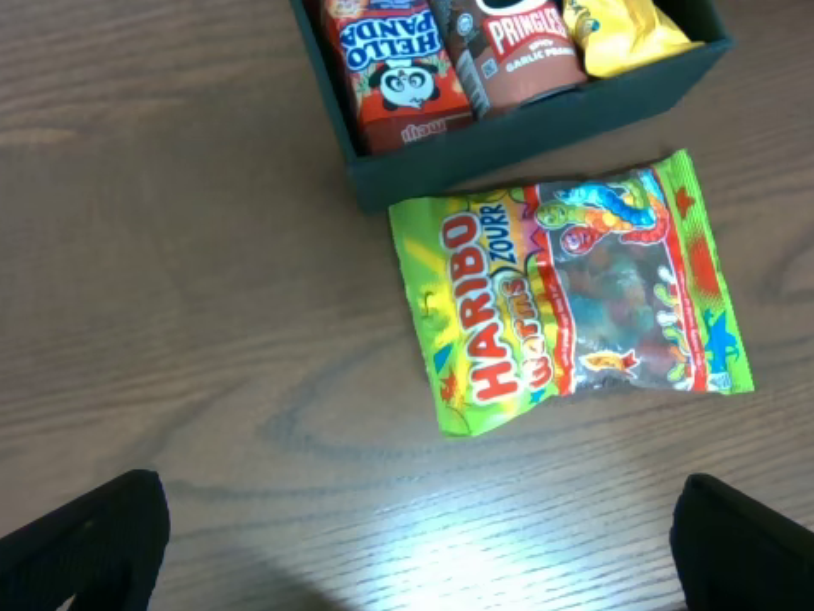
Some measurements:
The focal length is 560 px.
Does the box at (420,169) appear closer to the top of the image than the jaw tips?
yes
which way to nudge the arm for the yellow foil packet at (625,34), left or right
right
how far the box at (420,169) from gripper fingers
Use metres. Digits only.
0.227
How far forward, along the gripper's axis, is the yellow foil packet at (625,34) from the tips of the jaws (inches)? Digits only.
9.3
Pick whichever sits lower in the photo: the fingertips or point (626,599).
point (626,599)
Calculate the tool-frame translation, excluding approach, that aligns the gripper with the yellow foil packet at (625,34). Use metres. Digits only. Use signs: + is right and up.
0.104, 0.073
